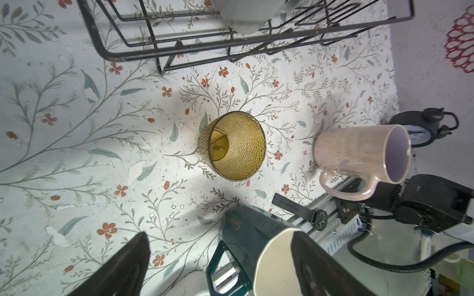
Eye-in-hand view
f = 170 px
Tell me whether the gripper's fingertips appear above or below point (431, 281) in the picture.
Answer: above
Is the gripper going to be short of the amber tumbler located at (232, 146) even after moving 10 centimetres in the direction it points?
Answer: yes
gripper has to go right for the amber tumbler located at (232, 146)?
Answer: yes
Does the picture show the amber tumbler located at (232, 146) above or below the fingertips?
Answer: above
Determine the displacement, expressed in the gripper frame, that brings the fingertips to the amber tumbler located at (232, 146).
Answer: right: 1.0 centimetres / down: 2.3 centimetres / forward: 15.8 centimetres
